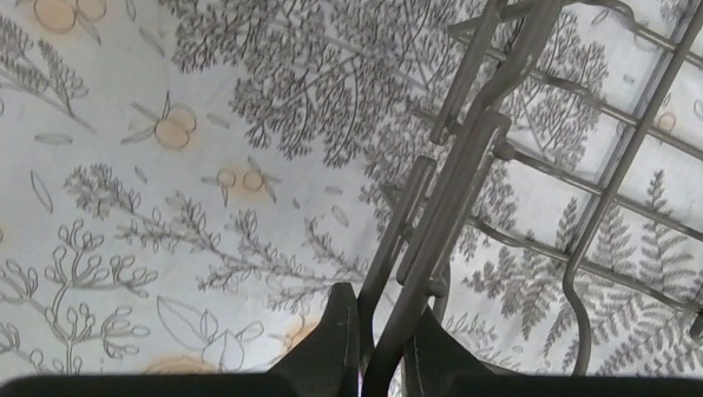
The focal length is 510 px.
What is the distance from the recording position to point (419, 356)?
0.290ft

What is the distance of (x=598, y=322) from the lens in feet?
0.670

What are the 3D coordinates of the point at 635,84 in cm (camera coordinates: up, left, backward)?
(4.3, -10.6, -18.2)

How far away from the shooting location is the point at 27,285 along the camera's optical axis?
18.5 centimetres

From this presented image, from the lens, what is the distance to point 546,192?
18.9cm

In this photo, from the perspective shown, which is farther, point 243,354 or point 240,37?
point 243,354

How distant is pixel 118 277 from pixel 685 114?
22.0 centimetres

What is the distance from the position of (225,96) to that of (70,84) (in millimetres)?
48

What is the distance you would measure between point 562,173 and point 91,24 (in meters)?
0.168

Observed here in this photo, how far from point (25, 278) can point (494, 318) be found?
174mm

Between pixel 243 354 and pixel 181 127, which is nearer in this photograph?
pixel 181 127

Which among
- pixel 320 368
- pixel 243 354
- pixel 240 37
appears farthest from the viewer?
pixel 243 354

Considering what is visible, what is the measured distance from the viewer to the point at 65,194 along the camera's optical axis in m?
0.179

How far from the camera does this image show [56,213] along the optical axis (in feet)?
0.591

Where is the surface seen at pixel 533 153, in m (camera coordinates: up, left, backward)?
(0.017, -0.068, -0.185)

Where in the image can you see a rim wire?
(448, 193)

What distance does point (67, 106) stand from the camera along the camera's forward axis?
0.173 m

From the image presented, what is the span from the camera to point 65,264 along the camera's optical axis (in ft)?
0.604
